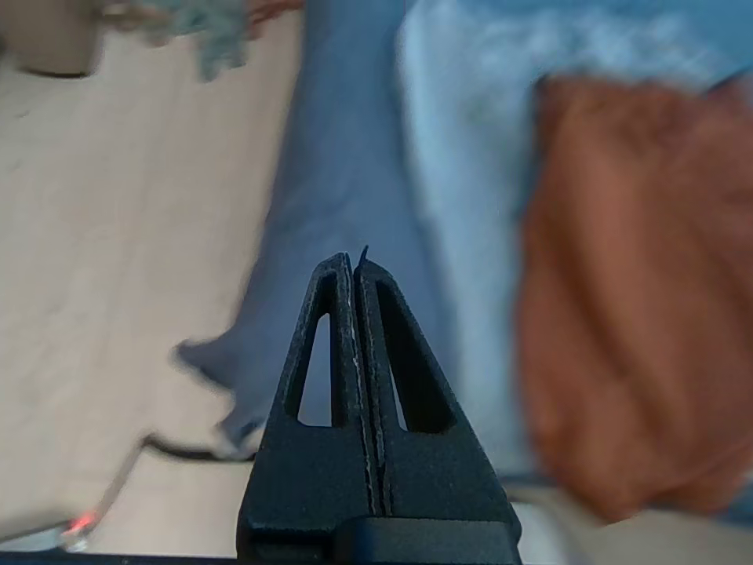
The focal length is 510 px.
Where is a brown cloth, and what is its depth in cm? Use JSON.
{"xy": [663, 300], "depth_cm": 47.9}
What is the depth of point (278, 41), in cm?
131.5
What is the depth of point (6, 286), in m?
1.064
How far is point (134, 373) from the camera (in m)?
1.053
